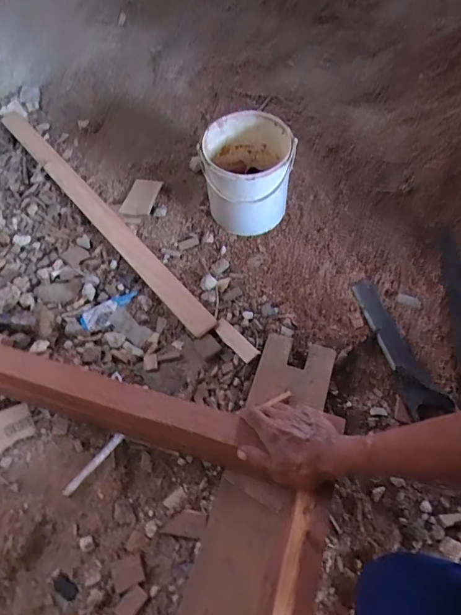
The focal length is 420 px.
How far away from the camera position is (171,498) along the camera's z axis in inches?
27.01

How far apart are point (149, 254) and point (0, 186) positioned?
1.607 feet

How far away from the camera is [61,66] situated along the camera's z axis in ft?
4.24

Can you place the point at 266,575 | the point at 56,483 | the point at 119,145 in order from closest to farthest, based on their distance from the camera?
the point at 266,575 → the point at 56,483 → the point at 119,145

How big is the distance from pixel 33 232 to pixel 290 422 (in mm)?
772

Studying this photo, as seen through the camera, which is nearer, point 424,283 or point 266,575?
point 266,575

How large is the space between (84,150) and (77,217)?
0.783 ft

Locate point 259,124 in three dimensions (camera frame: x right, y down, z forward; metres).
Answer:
(0.061, -0.381, 0.885)

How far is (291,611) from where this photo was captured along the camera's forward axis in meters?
0.48

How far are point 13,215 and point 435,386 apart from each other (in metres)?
1.01

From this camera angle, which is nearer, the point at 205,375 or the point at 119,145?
the point at 205,375

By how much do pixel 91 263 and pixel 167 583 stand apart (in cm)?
63.6

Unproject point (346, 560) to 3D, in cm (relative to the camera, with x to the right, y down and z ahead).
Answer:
(17.9, 39.0, 65.5)

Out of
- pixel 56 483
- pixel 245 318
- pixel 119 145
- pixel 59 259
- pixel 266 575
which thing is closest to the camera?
pixel 266 575

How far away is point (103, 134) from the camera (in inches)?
45.46

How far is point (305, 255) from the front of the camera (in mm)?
932

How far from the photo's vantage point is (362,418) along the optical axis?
0.77 m

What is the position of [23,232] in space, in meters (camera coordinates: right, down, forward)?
(-0.486, -0.175, 0.994)

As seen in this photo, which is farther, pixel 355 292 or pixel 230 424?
pixel 355 292

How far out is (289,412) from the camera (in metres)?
0.59

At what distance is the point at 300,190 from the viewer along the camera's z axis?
1.01 meters

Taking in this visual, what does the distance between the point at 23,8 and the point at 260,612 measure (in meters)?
1.83

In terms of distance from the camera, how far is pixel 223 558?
0.60 meters
